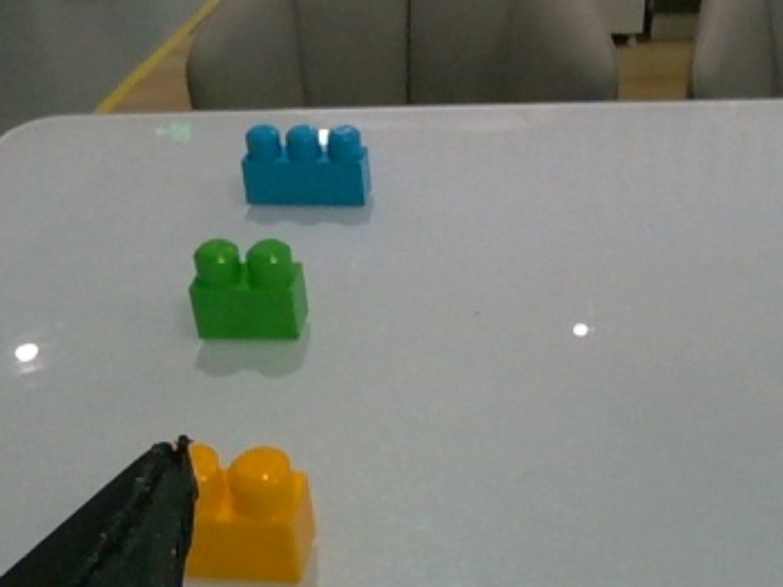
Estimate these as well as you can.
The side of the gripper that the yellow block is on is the left.
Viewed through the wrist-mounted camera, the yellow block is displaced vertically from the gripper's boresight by 9 inches down.
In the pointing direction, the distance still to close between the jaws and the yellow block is 7 inches.
